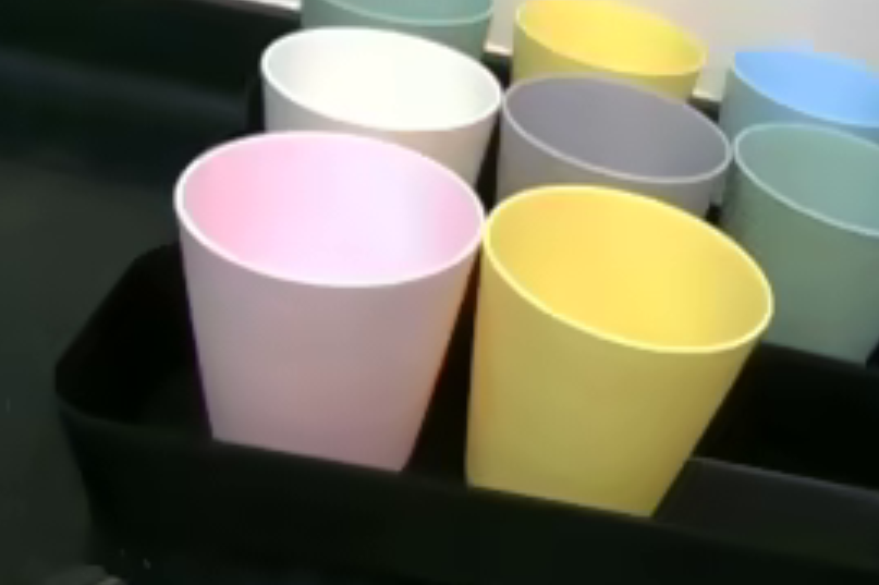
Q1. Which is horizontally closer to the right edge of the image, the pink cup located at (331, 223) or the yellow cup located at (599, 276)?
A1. The yellow cup

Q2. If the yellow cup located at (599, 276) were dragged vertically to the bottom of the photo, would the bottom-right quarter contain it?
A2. Yes

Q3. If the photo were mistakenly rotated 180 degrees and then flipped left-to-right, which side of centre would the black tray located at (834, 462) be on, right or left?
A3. Right

